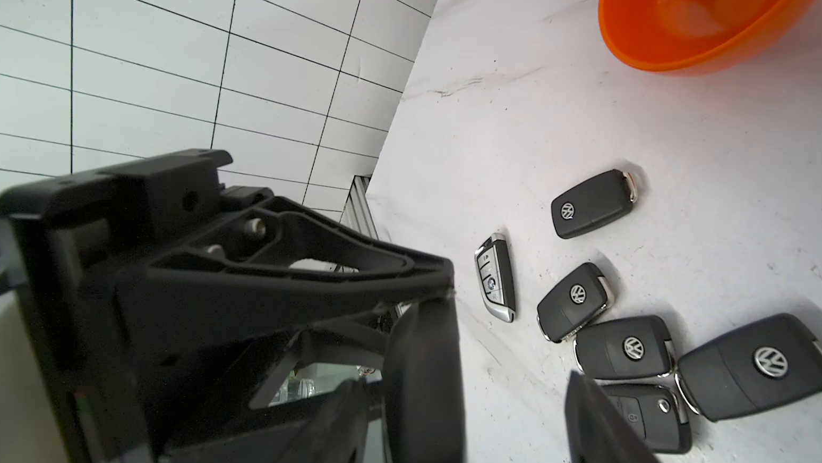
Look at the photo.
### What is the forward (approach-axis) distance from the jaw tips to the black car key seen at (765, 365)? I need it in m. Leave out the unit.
0.057

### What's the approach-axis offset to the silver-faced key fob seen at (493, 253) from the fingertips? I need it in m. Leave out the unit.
0.225

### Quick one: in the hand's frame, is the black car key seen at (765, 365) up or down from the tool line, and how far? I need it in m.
down 0.057

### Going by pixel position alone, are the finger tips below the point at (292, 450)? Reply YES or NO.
NO

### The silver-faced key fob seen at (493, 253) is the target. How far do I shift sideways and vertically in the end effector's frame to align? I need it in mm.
right 27, then down 115

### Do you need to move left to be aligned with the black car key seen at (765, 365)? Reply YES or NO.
NO

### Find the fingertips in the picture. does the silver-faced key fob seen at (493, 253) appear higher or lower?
higher

